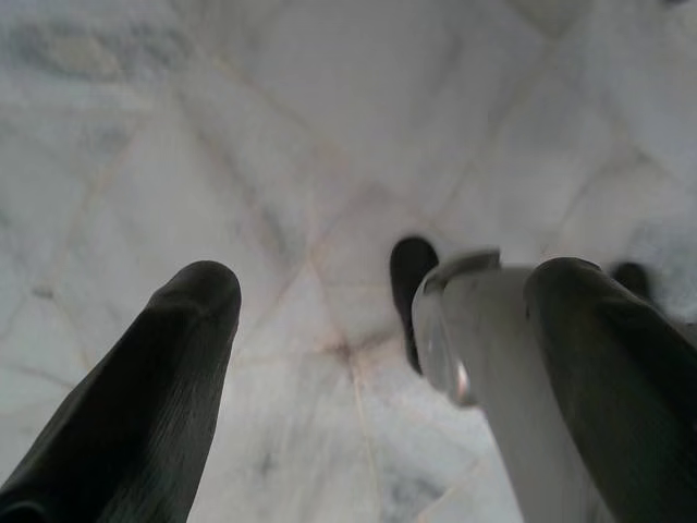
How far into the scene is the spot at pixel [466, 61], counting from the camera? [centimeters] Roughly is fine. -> 57
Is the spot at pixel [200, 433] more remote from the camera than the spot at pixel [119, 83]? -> No.
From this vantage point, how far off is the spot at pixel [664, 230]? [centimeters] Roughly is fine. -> 58
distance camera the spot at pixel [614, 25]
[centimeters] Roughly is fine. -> 56
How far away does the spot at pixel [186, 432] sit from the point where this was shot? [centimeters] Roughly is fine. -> 7
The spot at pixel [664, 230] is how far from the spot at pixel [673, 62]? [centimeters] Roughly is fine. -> 21
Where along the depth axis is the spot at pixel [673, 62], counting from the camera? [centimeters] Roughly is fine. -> 56
